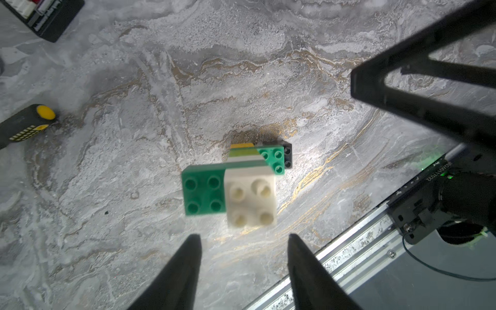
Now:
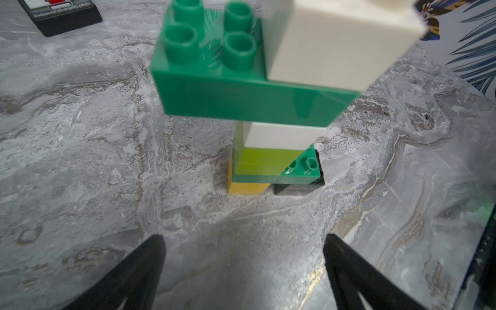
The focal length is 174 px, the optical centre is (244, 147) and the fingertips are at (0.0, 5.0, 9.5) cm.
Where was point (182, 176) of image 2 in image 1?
[202, 158]
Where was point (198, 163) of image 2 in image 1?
[210, 147]
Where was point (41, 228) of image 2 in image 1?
[138, 192]
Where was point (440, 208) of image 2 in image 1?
[390, 161]
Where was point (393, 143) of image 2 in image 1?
[375, 109]
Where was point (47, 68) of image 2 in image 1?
[77, 81]
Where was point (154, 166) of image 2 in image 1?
[183, 153]
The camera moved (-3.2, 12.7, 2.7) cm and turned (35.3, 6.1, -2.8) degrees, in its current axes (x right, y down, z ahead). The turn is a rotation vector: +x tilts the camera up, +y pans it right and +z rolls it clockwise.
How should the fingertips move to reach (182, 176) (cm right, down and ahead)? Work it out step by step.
In image 1: (202, 158)
Lens distortion: small
Corrected for the turn = (202, 158) rotated by (-35.3, -6.1, 2.8) degrees = (162, 287)
Shift in y = 287 − 176 = 111 px
Pixels from centre = 287 − 147 = 140 px
Depth = (focal length × move down − pixels from centre × move ahead) / shift = (174 × 12.7 − 140 × 2.7) / 111 = (2209.8 − 378) / 111 = 1831.8 / 111 = 16.5 cm
Right of the camera ≈ -5.9 cm
Down from the camera ≈ 2.6 cm
Offset = (right, down, depth) − fingertips = (-5.9, 2.6, 16.5) − (0.0, 5.0, 9.5) = (-5.9, -2.4, 7.0) cm
Between the fingers? no
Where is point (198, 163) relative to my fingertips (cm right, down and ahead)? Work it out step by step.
In image 1: (210, 147)
Lens distortion: small
Corrected for the turn = (210, 147) rotated by (-35.3, -6.1, 2.8) degrees = (176, 269)
Shift in y = 269 − 163 = 106 px
Pixels from centre = 269 − 147 = 122 px
Depth = (focal length × move down − pixels from centre × move ahead) / shift = (174 × 12.7 − 122 × 2.7) / 106 = (2209.8 − 329.4) / 106 = 1880.4 / 106 = 17.7 cm
Right of the camera = (x − centre x) × depth / focal length = (198 − 244) × 17.7 / 174 = -4.7 cm
Down from the camera = (y − centre y) × depth / focal length = (163 − 147) × 17.7 / 174 = 1.6 cm
Offset = (right, down, depth) − fingertips = (-4.7, 1.6, 17.7) − (0.0, 5.0, 9.5) = (-4.7, -3.4, 8.2) cm
Between the fingers? no
